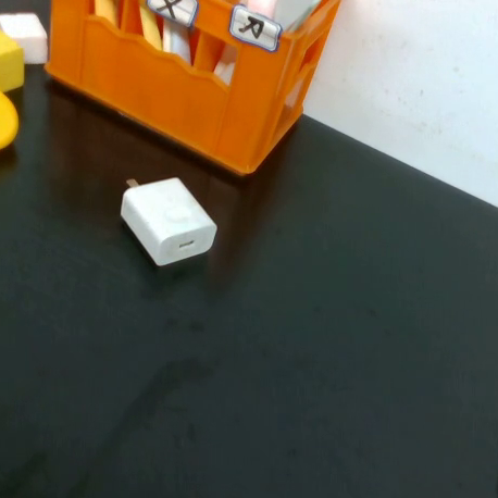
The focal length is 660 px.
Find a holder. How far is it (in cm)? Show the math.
Location: (165, 87)
Opposite edges: (66, 85), (309, 85)
Apparent size = 309 - 66 = 243 px
Real size ≈ 21.0 cm
Distance = focal length * real size / apparent size = 660 * 21.0 / 243 = 57.0 cm
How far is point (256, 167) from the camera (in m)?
0.563
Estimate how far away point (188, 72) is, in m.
0.510
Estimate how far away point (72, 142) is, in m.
0.520
